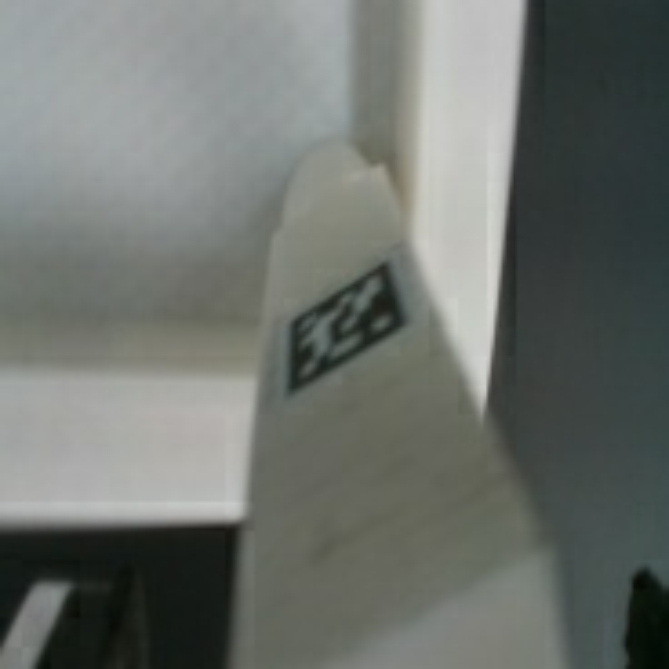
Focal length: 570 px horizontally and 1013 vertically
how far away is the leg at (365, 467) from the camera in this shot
79 mm
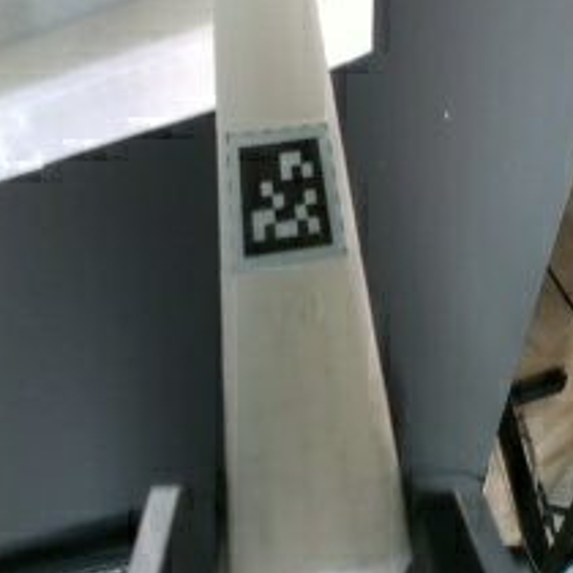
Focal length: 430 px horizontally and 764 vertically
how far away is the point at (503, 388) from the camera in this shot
448 mm
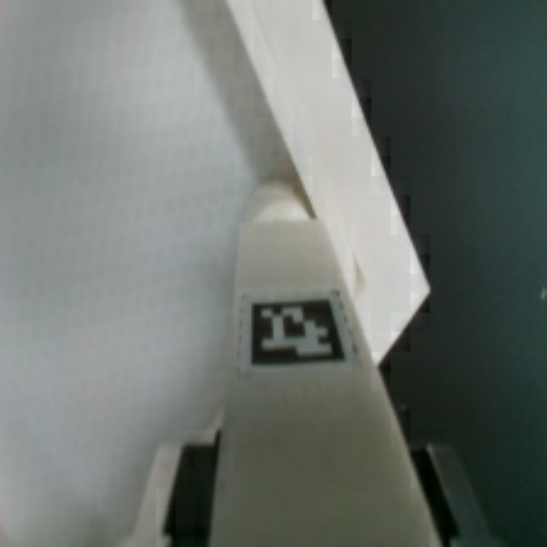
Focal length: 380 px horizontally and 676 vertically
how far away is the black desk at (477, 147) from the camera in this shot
187 mm
